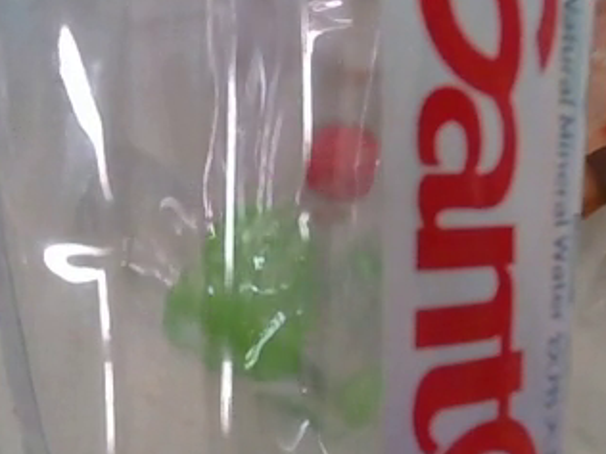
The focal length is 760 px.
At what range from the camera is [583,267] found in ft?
1.041

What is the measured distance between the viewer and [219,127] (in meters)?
0.185

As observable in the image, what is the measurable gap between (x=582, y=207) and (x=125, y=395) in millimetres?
188

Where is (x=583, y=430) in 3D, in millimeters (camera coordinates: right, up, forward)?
(105, -77, 287)

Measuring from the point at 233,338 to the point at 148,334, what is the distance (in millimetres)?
21

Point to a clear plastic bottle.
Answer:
(234, 284)

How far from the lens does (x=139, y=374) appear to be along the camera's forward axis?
0.179 metres

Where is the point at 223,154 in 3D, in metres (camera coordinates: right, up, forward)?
(-0.019, 0.017, 0.184)

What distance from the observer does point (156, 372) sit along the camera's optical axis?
0.179m

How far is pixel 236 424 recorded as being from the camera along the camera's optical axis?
0.171 metres

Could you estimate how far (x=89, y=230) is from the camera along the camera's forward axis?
0.189m

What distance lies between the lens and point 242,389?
17.4 centimetres

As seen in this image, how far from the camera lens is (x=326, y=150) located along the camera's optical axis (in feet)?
0.595

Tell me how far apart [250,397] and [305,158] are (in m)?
0.058
